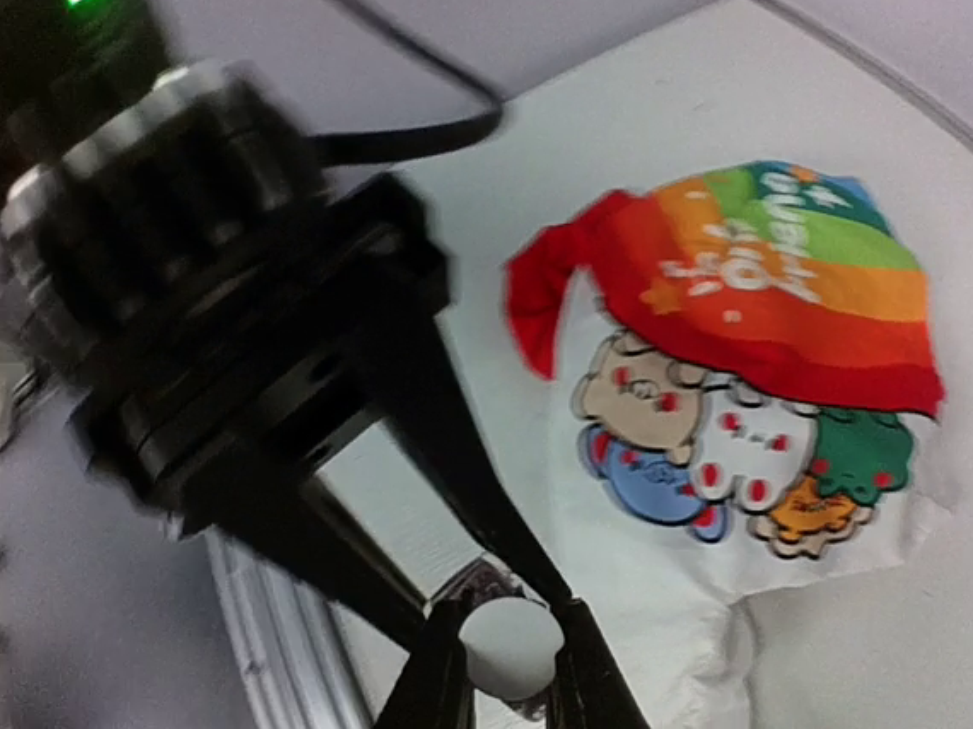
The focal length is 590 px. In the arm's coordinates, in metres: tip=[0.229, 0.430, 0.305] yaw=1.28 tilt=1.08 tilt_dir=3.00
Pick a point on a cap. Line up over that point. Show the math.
Cap: pixel (511, 647)
Where the gripper would land: (526, 614)
Error right in the picture ≈ 0.001 m
Error up in the picture ≈ -0.007 m
Picture right, in the arm's axes = (cos(yaw), sin(yaw)) = (cos(1.28), sin(1.28)) = (0.287, 0.958)
Picture up, in the arm's axes = (-sin(yaw), cos(yaw)) = (-0.958, 0.287)
Move = error right * picture right + error up * picture up = 0.001 * (0.287, 0.958) + (-0.007) * (-0.958, 0.287) = (0.007, -0.001) m
New position = tip + move = (0.229, 0.430) + (0.007, -0.001) = (0.236, 0.429) m
Distance to move = sqrt(0.007^2 + (-0.001)^2) = 0.007 m
Lined up already (within 0.02 m)? 0.007 < 0.02, so yes
